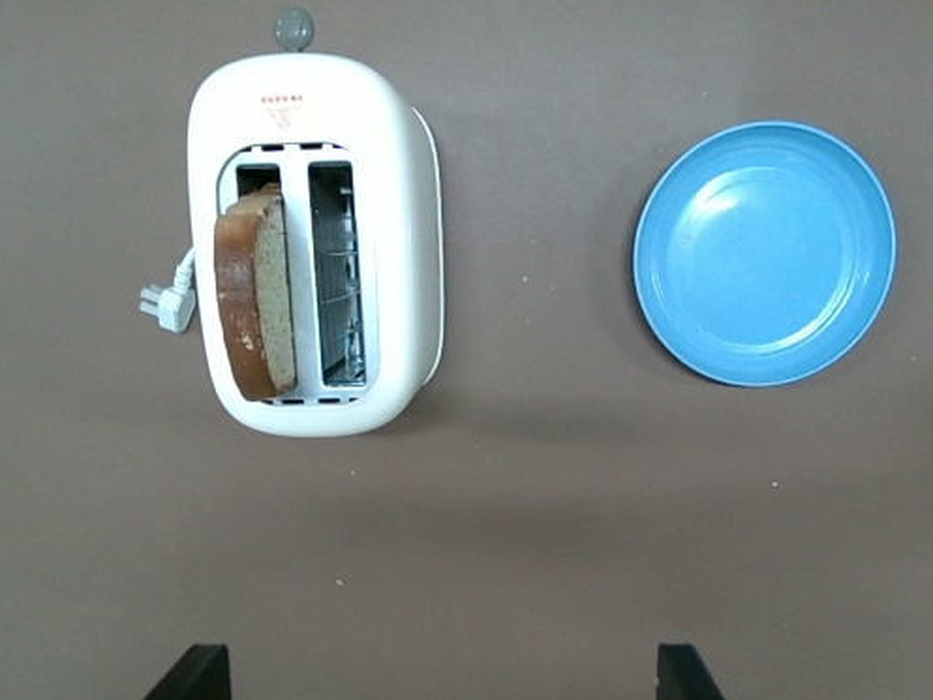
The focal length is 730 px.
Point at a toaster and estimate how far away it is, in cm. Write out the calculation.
Location: (312, 124)
Opposite edges: (304, 29), (328, 434)
Apparent size = sqrt((328 - 304)^2 + (434 - 29)^2) = 406 px
Physical size ≈ 23.4 cm
Depth = focal length * physical size / apparent size = 730 * 23.4 / 406 = 42.1 cm
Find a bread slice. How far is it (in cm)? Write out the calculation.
Location: (250, 231)
Opposite edges: (245, 196), (261, 398)
Apparent size = sqrt((261 - 245)^2 + (398 - 196)^2) = 203 px
Physical size ≈ 10.6 cm
Depth = focal length * physical size / apparent size = 730 * 10.6 / 203 = 38.1 cm
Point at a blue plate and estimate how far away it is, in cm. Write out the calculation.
Location: (763, 263)
Opposite edges: (764, 122), (764, 385)
Apparent size = 385 - 122 = 263 px
Physical size ≈ 19.8 cm
Depth = focal length * physical size / apparent size = 730 * 19.8 / 263 = 55.0 cm
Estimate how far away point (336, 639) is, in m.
0.641
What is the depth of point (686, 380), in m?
0.591
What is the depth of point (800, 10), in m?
0.536
